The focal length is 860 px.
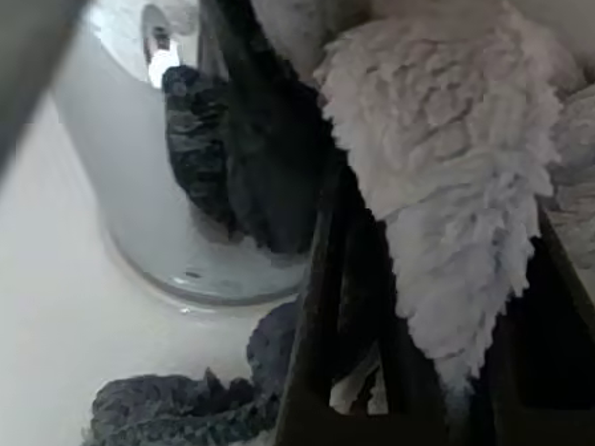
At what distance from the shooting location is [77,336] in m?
0.163

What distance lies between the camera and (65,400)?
0.560 feet

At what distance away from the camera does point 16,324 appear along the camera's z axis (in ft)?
0.543

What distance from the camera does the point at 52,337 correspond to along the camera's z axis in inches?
6.48

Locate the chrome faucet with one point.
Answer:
(157, 217)

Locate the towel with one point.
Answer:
(456, 230)

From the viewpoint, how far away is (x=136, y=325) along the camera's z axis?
0.530 feet
